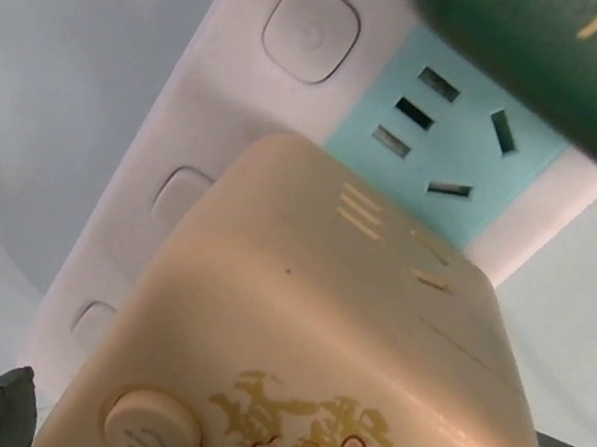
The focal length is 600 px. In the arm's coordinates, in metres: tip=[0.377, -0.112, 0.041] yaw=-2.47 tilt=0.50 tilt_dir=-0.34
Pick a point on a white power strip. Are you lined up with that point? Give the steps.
White power strip: pixel (300, 27)
Going straight down, the gripper lands at: (239, 327)
Gap right in the picture ≈ 0.019 m
Gap up in the picture ≈ 0.080 m
Picture right, in the arm's axes = (cos(yaw), sin(yaw)) = (cos(-2.47), sin(-2.47)) = (-0.783, -0.622)
Picture up, in the arm's axes = (-sin(yaw), cos(yaw)) = (0.622, -0.783)
Move = gap right · picture right + gap up · picture up = 0.019 · (-0.783, -0.622) + 0.080 · (0.622, -0.783) = (0.035, -0.074) m
New position = tip + move = (0.377, -0.112) + (0.035, -0.074) = (0.412, -0.186) m
Distance to move = √(0.035² + (-0.074)²) = 0.082 m
Lined up (within 0.02 m)? 0.082 ≥ 0.02, so no
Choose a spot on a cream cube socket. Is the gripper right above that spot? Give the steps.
Cream cube socket: pixel (283, 443)
Going straight down, the gripper lands at: (239, 327)
Gap right in the picture ≈ 0.029 m
Gap up in the picture ≈ 0.032 m (measured in the arm's xy plane; from this camera angle, the point appears below the landing spot)
Picture right, in the arm's axes = (cos(yaw), sin(yaw)) = (cos(-2.47), sin(-2.47)) = (-0.783, -0.622)
Picture up, in the arm's axes = (-sin(yaw), cos(yaw)) = (0.622, -0.783)
Move = gap right · picture right + gap up · picture up = 0.029 · (-0.783, -0.622) + 0.032 · (0.622, -0.783) = (-0.003, -0.043) m
New position = tip + move = (0.377, -0.112) + (-0.003, -0.043) = (0.374, -0.155) m
Distance to move = √((-0.003)² + (-0.043)²) = 0.043 m
Lined up (within 0.02 m)? 0.043 ≥ 0.02, so no
